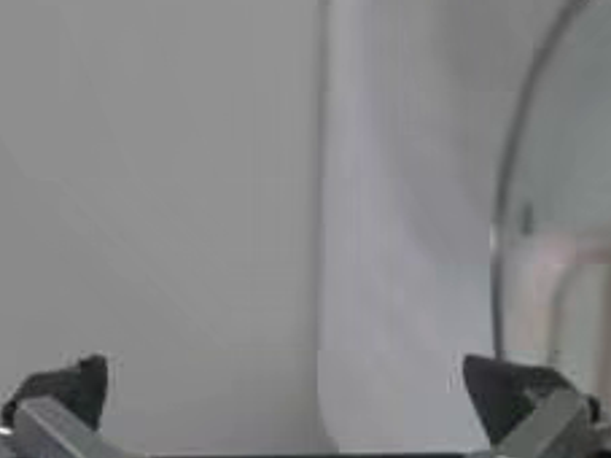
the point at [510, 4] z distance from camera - 16.0 in
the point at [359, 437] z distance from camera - 25.6 in
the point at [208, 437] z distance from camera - 28.9 in
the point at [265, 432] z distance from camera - 29.5 in
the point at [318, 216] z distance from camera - 28.1 in
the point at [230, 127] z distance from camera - 26.7 in
